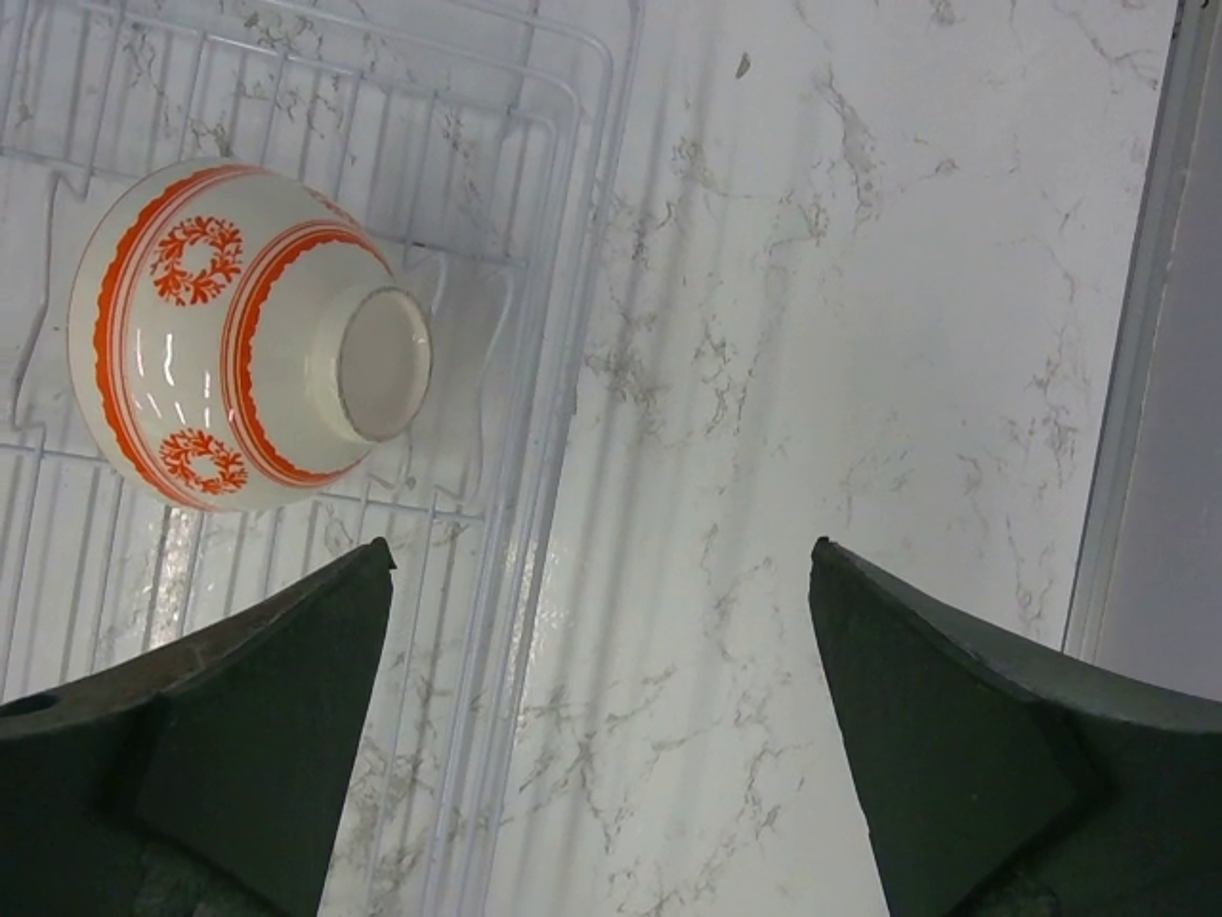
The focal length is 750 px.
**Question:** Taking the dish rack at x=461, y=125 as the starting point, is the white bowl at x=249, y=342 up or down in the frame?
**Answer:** down

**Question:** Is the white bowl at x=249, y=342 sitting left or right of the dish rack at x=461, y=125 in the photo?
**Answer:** left

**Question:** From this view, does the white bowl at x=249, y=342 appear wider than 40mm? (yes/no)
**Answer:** yes

